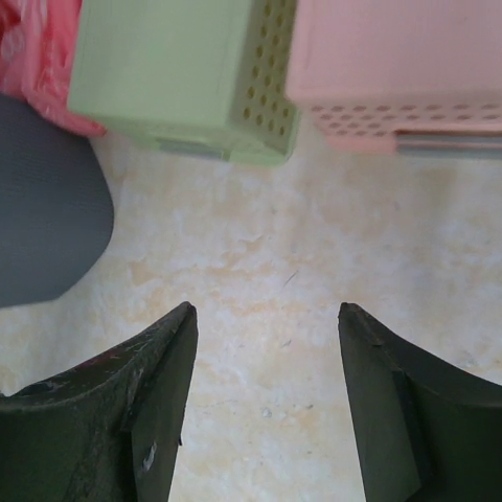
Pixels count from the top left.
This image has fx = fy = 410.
- I'm aiming for the pink box near (390,75): left or right from here? Tell me briefly.
- Right, that's it.
- I'm aiming for the green basket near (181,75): left or right from here? Tell me briefly.
- Left, that's it.
- I'd like the distance from the camera to the green basket. Tell me briefly.
- 301 millimeters, roughly.
- After a 300 millimeters push forward along its pointing axis, is the end effector still shy of the pink box near (390,75)? True or false?
- false
